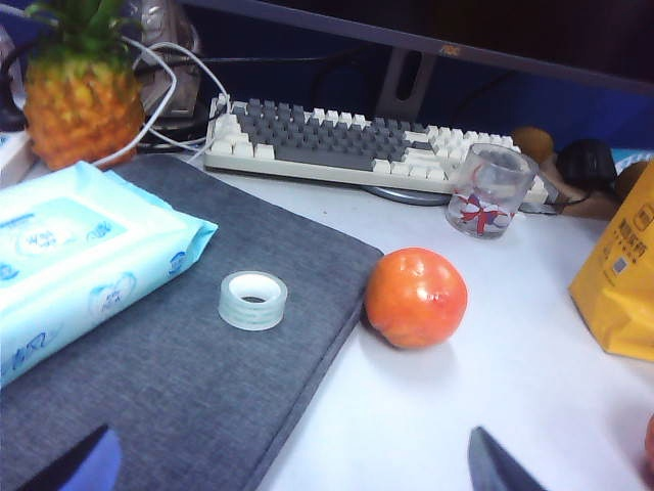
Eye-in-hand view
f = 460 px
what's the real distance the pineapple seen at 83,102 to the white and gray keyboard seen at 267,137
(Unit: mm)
about 203 millimetres

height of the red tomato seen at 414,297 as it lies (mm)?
about 75 millimetres

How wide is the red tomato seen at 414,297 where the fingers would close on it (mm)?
about 73 millimetres

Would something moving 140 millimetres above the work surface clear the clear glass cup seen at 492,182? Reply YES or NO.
YES

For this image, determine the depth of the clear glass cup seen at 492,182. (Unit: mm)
about 515 millimetres

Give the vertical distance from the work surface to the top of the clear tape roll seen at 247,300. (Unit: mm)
about 44 millimetres

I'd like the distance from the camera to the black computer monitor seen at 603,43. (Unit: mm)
about 561 millimetres

